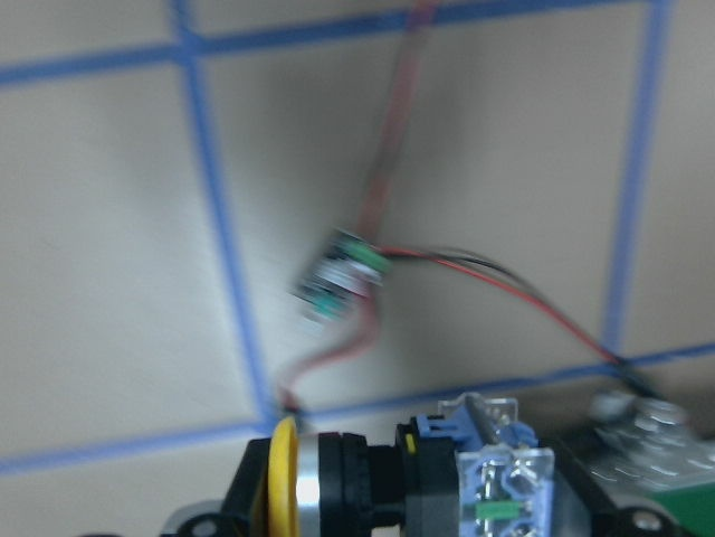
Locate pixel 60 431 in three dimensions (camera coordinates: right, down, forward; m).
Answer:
(-0.221, 0.118, 0.381)

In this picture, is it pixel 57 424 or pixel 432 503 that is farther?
pixel 57 424

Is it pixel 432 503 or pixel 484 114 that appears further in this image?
pixel 484 114

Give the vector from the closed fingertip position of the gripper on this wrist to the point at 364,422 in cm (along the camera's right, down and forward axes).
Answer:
(-0.9, 5.8, 23.4)

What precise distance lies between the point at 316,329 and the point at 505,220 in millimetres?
144

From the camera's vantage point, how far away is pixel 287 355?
365 mm

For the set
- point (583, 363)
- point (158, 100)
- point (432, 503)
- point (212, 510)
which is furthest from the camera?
point (583, 363)

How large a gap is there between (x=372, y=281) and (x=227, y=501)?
23.1 cm

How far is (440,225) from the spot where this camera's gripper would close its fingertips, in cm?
19.2

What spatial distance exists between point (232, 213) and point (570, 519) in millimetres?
247

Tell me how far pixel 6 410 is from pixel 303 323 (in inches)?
8.79

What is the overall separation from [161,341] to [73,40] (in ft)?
0.617

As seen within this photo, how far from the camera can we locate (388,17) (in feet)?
0.889

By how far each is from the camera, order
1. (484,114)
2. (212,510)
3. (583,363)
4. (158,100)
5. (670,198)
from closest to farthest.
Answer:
1. (212,510)
2. (158,100)
3. (484,114)
4. (670,198)
5. (583,363)

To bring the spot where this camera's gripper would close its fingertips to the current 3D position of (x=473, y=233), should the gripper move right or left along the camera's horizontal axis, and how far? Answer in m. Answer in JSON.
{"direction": "right", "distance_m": 0.060}

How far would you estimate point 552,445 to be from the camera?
14.4 cm

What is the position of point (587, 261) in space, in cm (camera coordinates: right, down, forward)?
(15.2, -0.6, 34.8)

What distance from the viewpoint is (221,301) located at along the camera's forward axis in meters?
0.341

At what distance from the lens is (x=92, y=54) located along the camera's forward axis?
0.266 meters

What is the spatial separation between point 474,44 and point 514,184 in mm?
86

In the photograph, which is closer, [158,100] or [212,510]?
[212,510]

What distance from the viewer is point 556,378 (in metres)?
0.385

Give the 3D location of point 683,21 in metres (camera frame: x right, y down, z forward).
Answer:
(0.178, -0.137, 0.285)

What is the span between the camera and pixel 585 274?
1.156 feet

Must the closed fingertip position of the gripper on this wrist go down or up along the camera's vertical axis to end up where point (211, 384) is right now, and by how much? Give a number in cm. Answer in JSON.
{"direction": "down", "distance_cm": 2.4}

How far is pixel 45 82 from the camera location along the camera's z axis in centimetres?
27.1

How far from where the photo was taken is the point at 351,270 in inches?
13.22
